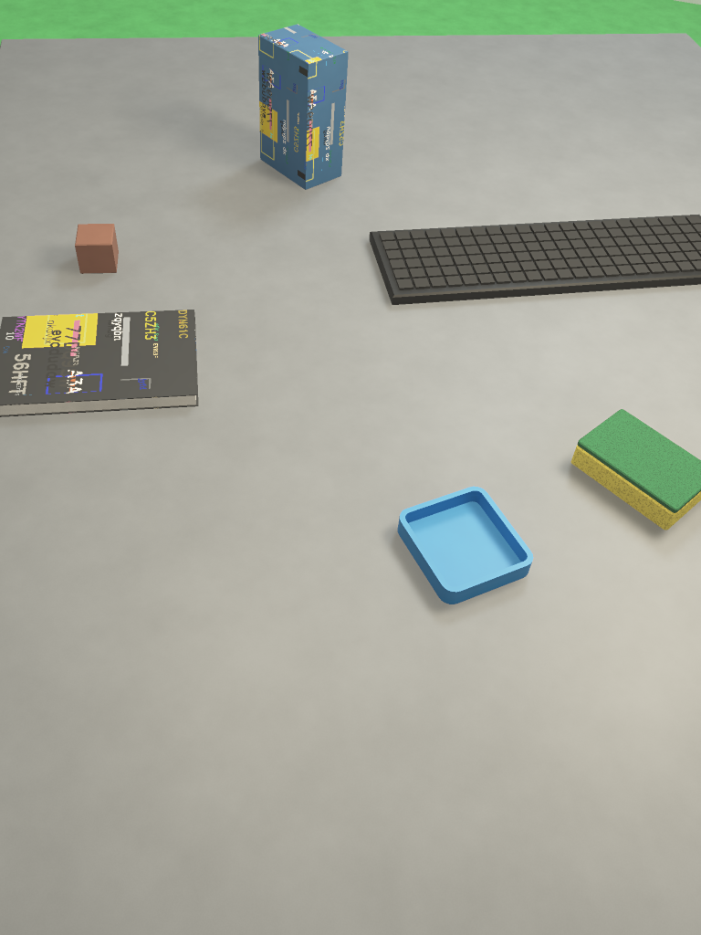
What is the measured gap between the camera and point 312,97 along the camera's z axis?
1.049m

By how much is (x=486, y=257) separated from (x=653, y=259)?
0.201 m

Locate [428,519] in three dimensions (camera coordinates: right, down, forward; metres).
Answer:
(0.069, 0.045, 0.771)

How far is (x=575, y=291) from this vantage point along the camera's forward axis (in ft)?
3.327

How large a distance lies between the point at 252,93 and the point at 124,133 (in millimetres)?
218

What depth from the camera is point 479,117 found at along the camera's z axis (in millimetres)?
1303

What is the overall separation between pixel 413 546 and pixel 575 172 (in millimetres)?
714

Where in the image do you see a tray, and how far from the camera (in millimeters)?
(464, 544), 755 millimeters

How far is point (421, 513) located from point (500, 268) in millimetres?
381

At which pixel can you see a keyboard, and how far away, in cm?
(538, 258), 103.0 cm

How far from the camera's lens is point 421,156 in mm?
1213

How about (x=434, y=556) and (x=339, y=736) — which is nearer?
(x=339, y=736)

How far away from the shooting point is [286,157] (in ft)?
3.719

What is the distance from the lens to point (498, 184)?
3.849 ft

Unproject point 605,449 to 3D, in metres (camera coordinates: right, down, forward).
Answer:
(0.233, -0.016, 0.803)

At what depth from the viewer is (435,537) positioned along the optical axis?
2.487 ft

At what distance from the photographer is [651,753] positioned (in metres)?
0.639

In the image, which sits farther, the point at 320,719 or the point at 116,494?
the point at 116,494

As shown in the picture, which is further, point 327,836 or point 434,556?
point 434,556
